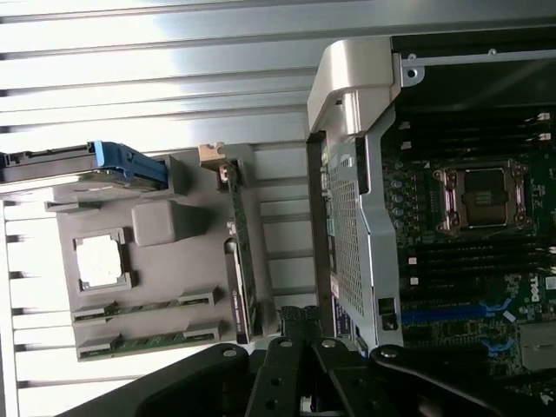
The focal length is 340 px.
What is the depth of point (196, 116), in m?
0.37
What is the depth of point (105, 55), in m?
0.37
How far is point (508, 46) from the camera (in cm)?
20.8
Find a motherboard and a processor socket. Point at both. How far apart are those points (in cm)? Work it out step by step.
Motherboard: at (470, 177), depth ≈ 35.3 cm
Processor socket: at (483, 195), depth ≈ 35.3 cm
Gap across the image ≈ 2.3 cm
Depth gap = 35.3 − 35.3 = 0.0 cm
Distance = √(gap across the image² + depth gap²) = √(2.3² + 0.0²) = 2.3 cm
